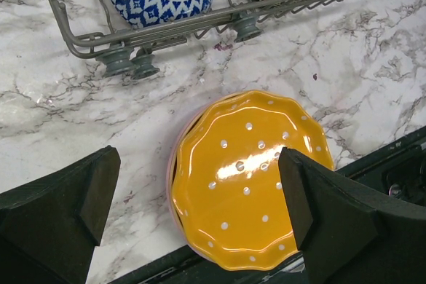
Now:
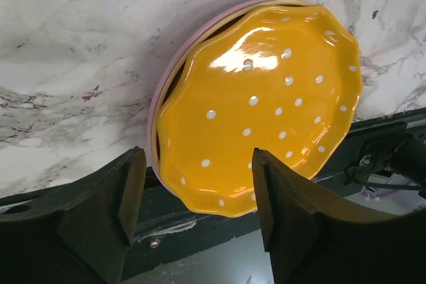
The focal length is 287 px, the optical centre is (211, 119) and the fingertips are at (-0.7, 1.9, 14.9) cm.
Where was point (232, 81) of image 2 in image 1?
[217, 157]
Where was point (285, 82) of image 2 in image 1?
[259, 147]
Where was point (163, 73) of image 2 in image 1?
[168, 167]
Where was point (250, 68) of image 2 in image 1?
[227, 145]
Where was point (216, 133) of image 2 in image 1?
[222, 199]
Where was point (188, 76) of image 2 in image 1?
[181, 162]
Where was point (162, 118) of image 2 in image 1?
[174, 195]
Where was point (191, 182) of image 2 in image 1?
[218, 244]
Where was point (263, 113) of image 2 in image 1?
[253, 174]
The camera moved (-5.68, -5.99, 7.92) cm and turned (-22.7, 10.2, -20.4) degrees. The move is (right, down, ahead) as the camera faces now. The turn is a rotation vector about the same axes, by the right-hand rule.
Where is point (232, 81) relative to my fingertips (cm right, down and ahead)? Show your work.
Match in image 1: (217, 157)
Lens distortion: small
Without the rotation = (217, 157) rotated by (22.7, -10.2, 20.4) degrees = (172, 33)
Disparity in x = 172 - 232 = -60 px
Pixels from centre = 172 - 211 = -39 px
Depth = (focal length * move right - pixels from centre * move ahead) / disparity = (287 * (-5.68) - (-39) * 7.92) / (-60) = (-1630.16 - (-308.88)) / (-60) = -1321.28 / (-60) = 22.0 cm
Right of the camera = (x - centre x) * depth / focal length = (232 - 211) * 22.0 / 287 = 1.6 cm
Down from the camera = (y - centre y) * depth / focal length = (81 - 119) * 22.0 / 287 = -2.9 cm
Offset = (right, down, depth) - fingertips = (1.6, -2.9, 22.0) - (-0.7, 1.9, 14.9) = (2.3, -4.8, 7.1) cm
Would closing now pinch that exact spot? no
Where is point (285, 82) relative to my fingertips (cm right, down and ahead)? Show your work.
Match in image 1: (259, 147)
Lens distortion: small
Without the rotation = (259, 147) rotated by (22.7, -10.2, 20.4) degrees = (216, 40)
Disparity in x = 216 - 285 = -69 px
Pixels from centre = 216 - 211 = 5 px
Depth = (focal length * move right - pixels from centre * move ahead) / disparity = (287 * (-5.68) - 5 * 7.92) / (-69) = (-1630.16 - 39.6) / (-69) = -1669.76 / (-69) = 24.2 cm
Right of the camera = (x - centre x) * depth / focal length = (285 - 211) * 24.2 / 287 = 6.2 cm
Down from the camera = (y - centre y) * depth / focal length = (82 - 119) * 24.2 / 287 = -3.1 cm
Offset = (right, down, depth) - fingertips = (6.2, -3.1, 24.2) - (-0.7, 1.9, 14.9) = (6.9, -5.0, 9.3) cm
Would closing now pinch that exact spot? no
